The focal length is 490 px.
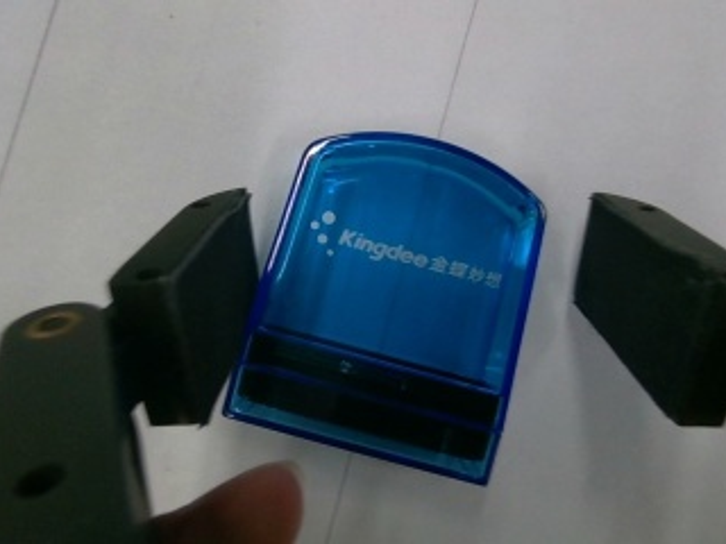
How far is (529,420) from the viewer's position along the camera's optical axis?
108 millimetres

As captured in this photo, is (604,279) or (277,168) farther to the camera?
(277,168)

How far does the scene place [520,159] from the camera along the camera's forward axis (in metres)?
0.111

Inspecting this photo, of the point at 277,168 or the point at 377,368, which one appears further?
the point at 277,168

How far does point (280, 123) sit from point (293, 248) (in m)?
0.036

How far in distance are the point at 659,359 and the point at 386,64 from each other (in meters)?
0.083

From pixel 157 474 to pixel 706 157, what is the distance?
0.471 ft

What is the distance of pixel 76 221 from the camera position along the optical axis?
0.369 feet

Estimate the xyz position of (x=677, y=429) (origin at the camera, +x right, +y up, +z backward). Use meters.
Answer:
(0.071, -0.035, -0.107)

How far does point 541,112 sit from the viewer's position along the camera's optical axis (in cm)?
11.1

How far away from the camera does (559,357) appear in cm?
10.8

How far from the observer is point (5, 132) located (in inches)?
4.49

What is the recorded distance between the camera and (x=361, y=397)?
0.091 m

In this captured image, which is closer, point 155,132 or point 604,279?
point 604,279

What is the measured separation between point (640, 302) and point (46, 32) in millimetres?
137

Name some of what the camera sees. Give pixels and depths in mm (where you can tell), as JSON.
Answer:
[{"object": "white table", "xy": [702, 103], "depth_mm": 110}, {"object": "small blue see-through plastic case", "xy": [404, 302]}]

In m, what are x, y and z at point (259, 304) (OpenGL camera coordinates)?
(-0.018, -0.006, -0.090)

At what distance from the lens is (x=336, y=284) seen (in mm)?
91
